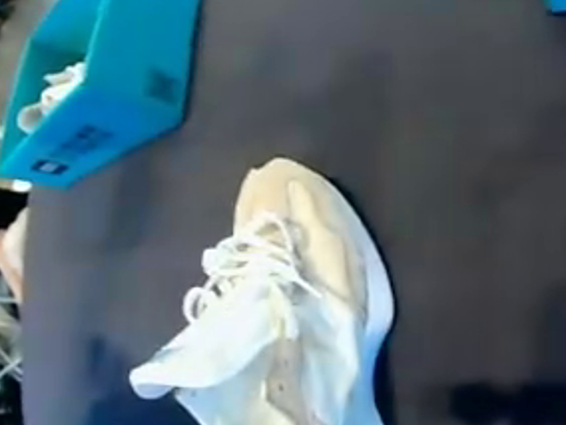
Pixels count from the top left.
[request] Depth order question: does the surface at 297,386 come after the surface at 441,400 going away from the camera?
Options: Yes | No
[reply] No
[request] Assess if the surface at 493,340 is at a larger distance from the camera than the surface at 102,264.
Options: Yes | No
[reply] No
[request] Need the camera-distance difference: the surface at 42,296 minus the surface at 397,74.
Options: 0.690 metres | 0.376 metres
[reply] 0.376 metres
